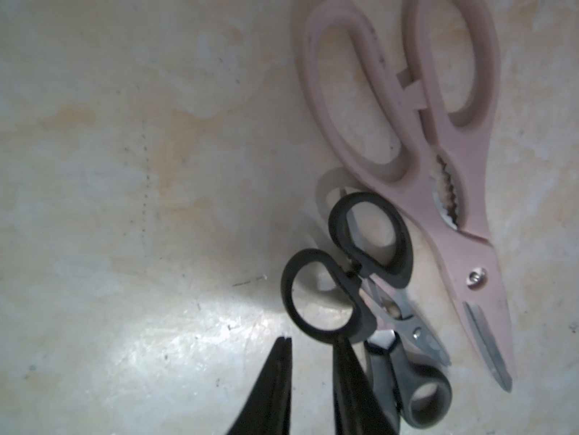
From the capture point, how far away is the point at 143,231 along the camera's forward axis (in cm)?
9.4

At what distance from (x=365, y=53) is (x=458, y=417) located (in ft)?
0.67

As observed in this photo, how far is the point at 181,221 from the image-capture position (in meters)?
0.10

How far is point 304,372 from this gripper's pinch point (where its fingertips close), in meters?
0.04

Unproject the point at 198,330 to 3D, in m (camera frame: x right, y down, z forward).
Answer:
(-0.039, 0.045, 0.108)

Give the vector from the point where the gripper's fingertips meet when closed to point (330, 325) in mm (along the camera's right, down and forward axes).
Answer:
(15, -1, 23)

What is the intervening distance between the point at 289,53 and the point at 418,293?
119 mm

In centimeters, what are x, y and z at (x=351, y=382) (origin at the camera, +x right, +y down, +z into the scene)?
(1.8, 4.5, 7.0)

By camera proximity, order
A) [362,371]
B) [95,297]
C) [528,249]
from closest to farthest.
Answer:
[362,371], [95,297], [528,249]

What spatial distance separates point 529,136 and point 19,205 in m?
0.21

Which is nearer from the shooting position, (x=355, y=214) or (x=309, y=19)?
(x=309, y=19)

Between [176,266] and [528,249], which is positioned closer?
[176,266]

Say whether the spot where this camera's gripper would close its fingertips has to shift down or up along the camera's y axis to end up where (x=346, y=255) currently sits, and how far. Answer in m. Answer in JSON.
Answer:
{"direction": "up", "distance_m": 0.034}

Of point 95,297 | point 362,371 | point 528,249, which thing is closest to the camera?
point 362,371

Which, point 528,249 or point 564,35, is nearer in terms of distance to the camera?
point 564,35

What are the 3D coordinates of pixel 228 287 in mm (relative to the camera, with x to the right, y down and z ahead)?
(-25, 28, 105)

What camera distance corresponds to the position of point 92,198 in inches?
3.48

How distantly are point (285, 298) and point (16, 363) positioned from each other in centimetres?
10.4

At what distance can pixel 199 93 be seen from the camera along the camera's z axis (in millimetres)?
85

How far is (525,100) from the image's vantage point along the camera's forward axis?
0.10m

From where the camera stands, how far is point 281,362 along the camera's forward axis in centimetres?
7.5

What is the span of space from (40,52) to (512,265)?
0.21m

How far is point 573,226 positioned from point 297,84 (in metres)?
0.17

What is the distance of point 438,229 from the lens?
0.11 metres

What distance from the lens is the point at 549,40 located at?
10.1 cm

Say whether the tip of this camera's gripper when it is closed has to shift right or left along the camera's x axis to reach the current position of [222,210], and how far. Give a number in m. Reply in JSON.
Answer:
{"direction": "left", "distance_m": 0.031}

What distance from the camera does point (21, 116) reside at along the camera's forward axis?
0.08 m
